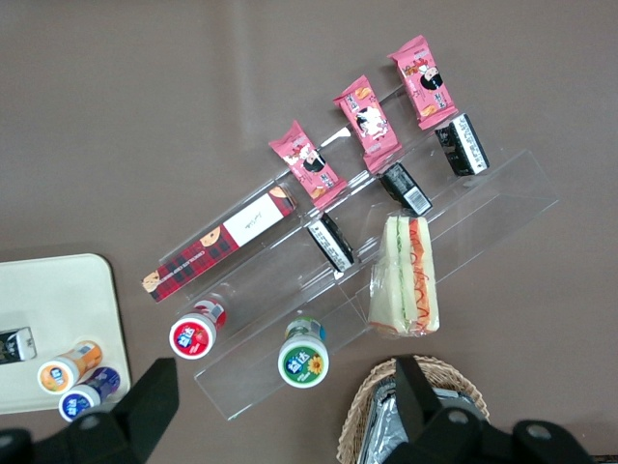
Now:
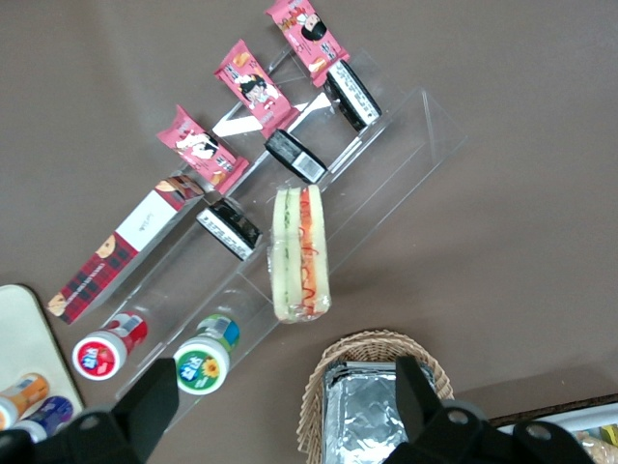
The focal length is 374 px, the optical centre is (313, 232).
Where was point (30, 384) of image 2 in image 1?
[88, 351]
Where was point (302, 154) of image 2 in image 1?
[414, 188]
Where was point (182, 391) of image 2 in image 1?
[240, 383]
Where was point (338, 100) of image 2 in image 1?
[452, 147]
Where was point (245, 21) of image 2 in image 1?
[363, 58]
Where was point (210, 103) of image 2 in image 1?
[314, 123]
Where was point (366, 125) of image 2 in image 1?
[474, 173]
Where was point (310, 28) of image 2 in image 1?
[428, 78]
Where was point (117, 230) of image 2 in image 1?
[224, 223]
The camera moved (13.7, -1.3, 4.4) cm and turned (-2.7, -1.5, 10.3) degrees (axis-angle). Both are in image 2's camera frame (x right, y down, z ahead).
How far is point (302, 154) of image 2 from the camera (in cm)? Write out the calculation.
Same point in image 1: (414, 188)
Lens distortion: small
Without the rotation = (414, 188) rotated by (2.7, 1.5, -10.3) degrees = (414, 151)
Disparity in x = 414 - 302 = 112 px
Pixels from centre = 414 - 313 = 101 px
Depth = (focal length × move right - pixels from centre × move ahead) / disparity = (374 × 13.7 - 101 × 4.4) / 112 = (5123.8 - 444.4) / 112 = 4679.4 / 112 = 41.8 cm
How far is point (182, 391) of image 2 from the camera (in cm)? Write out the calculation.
Same point in image 1: (240, 383)
Lens distortion: small
Without the rotation = (240, 383) rotated by (2.7, 1.5, -10.3) degrees = (277, 372)
Disparity in x = 277 - 182 = 95 px
Pixels from centre = 277 - 313 = -36 px
Depth = (focal length × move right - pixels from centre × move ahead) / disparity = (374 × 13.7 - (-36) × 4.4) / 95 = (5123.8 - (-158.4)) / 95 = 5282.2 / 95 = 55.6 cm
